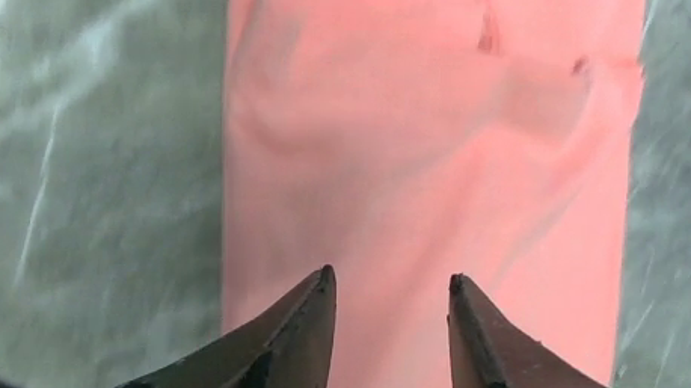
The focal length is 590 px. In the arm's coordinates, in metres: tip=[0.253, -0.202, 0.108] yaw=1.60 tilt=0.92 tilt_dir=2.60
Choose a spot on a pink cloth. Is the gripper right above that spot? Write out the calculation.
Pink cloth: pixel (438, 3)
Where the gripper would land: (251, 228)
Offset right in the image ≈ 0.085 m
Offset up in the image ≈ 0.094 m
Image right, in the arm's axes = (cos(yaw), sin(yaw)) = (cos(1.60), sin(1.60)) = (-0.029, 1.000)
Image up, in the arm's axes = (-sin(yaw), cos(yaw)) = (-1.000, -0.029)
Move = offset right · image right + offset up · image up = 0.085 · (-0.029, 1.000) + 0.094 · (-1.000, -0.029) = (-0.096, 0.082) m
Goal = tip + move = (0.253, -0.202) + (-0.096, 0.082) = (0.157, -0.120) m
Distance to move = √((-0.096)² + 0.082²) = 0.126 m
Lined up (within 0.02 m)? 0.126 ≥ 0.02, so no
